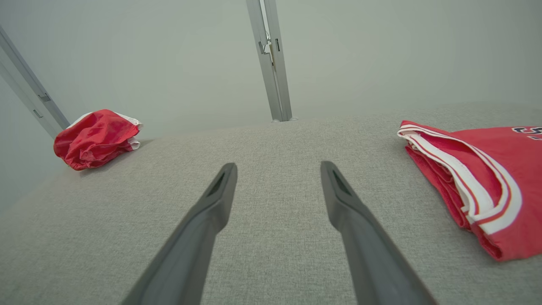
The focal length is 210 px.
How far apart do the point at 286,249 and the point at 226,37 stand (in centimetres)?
65.1

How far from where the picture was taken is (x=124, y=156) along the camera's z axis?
45.6 centimetres

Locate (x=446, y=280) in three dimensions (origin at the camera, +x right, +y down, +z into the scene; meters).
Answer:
(0.138, 0.101, 0.158)

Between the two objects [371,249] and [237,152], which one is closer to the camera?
[371,249]

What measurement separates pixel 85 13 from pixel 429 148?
1.01m

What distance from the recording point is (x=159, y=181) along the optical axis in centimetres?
33.8

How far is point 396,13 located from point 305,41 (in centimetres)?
25.0

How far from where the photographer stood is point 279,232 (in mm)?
219

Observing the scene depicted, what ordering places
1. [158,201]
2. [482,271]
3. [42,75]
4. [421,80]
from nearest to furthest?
[482,271] < [158,201] < [421,80] < [42,75]

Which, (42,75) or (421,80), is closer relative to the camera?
(421,80)

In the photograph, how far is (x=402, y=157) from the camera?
0.28m

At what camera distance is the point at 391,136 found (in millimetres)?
323

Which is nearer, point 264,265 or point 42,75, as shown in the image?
point 264,265

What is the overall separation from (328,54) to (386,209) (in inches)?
21.53

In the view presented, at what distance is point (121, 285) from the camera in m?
0.21

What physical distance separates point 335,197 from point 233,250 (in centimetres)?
16.5

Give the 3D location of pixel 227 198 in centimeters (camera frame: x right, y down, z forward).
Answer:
(-1.8, 2.0, 8.8)

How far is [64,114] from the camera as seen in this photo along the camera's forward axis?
907mm

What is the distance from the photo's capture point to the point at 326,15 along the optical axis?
57.5 cm

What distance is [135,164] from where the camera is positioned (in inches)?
16.23

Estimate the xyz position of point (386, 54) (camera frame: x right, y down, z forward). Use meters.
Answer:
(0.337, -0.285, 0.604)

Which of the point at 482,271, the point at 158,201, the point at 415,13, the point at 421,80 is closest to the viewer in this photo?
the point at 482,271

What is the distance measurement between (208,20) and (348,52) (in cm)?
43.2
